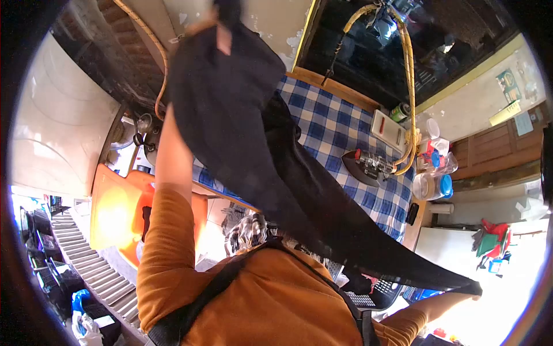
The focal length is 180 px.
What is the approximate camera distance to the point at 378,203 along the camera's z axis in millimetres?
649

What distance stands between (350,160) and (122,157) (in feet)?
5.874

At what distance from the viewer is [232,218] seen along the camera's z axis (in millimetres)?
1214

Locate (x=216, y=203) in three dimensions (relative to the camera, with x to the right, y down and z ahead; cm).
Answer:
(-50.8, 27.0, 126.2)

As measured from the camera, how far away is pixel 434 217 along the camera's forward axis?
1458 millimetres

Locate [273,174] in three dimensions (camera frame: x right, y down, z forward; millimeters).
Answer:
(-35, 22, 562)

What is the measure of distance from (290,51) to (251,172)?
493mm

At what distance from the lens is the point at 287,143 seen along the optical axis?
59.3 cm

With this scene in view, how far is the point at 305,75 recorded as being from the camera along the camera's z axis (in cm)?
74.5

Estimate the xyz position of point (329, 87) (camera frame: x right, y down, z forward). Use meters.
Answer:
(0.203, -0.352, 0.715)

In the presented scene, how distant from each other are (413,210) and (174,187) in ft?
3.042

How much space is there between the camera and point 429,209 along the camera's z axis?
59.42 inches

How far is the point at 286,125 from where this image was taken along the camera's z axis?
604 mm

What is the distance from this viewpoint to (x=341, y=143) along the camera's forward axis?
0.667 meters

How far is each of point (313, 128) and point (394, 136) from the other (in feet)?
1.304

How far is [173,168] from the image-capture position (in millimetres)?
261

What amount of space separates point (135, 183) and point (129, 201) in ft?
0.399

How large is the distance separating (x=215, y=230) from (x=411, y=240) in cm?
119.0
